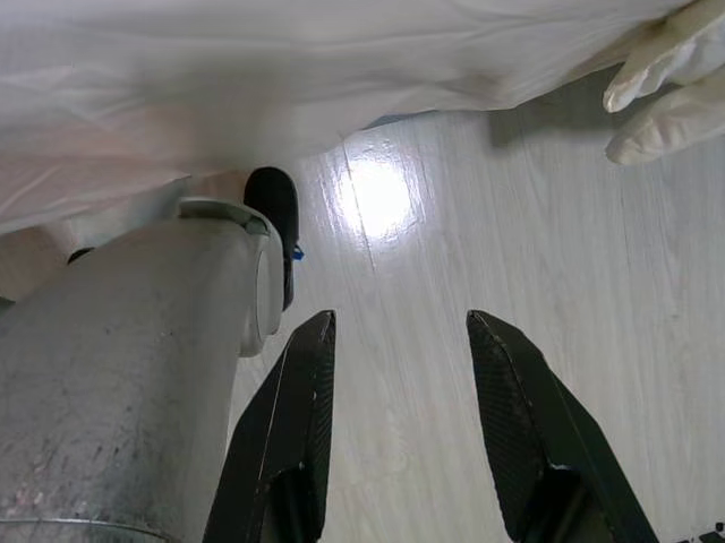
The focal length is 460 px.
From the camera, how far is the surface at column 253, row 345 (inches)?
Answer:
About 11.0 in
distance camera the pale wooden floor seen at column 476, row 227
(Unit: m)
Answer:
About 0.659 m
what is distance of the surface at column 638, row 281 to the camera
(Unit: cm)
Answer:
About 72.2 cm
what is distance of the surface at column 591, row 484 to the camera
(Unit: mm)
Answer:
About 64 mm
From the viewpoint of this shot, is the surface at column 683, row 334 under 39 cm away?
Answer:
No
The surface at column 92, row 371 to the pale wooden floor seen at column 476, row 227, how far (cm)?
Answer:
About 59.7 cm
